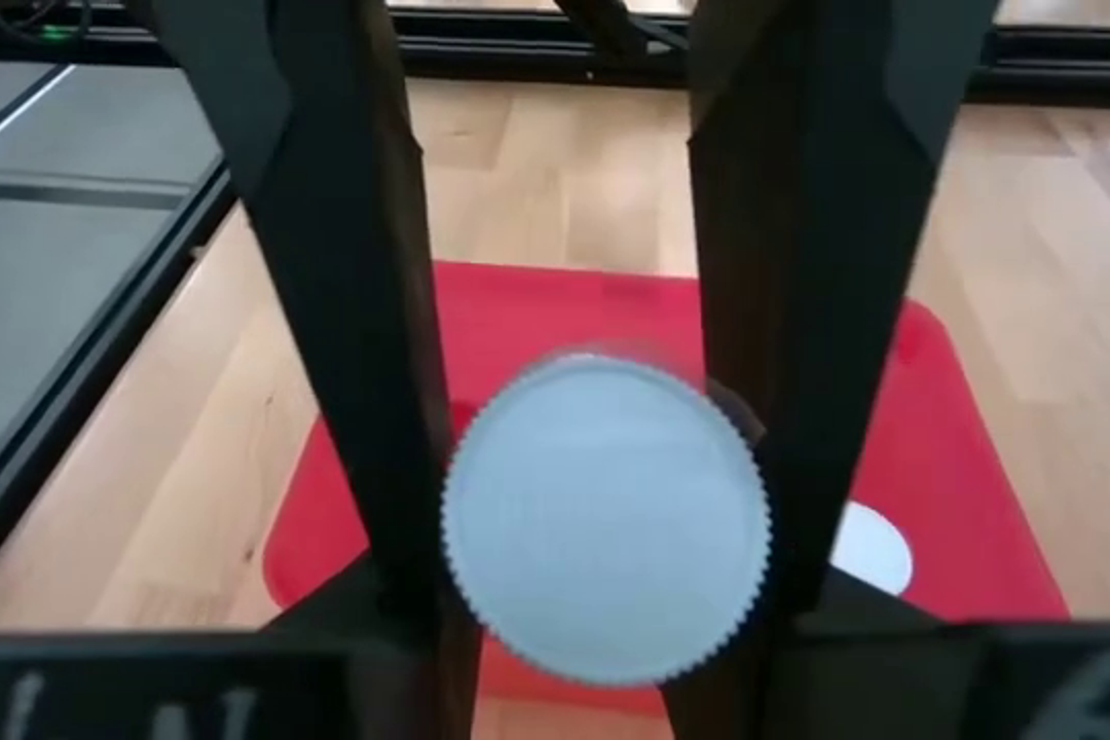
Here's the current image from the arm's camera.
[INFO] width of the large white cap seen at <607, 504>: 2.6cm
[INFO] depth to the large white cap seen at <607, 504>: 5.3cm
